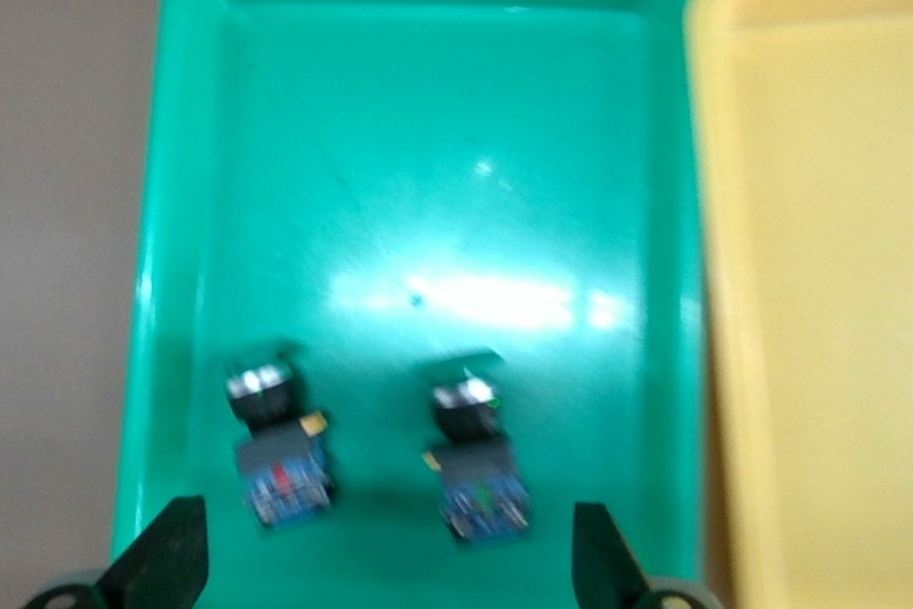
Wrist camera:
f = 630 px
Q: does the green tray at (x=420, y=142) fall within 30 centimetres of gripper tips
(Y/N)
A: Y.
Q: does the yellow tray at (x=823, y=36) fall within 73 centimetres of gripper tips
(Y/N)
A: Y.
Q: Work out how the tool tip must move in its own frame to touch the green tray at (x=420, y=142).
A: Right by 0.4 centimetres / up by 11.4 centimetres / forward by 15.7 centimetres.
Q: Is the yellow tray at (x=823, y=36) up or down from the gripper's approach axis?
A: Up.
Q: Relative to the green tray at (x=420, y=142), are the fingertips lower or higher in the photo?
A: Lower.
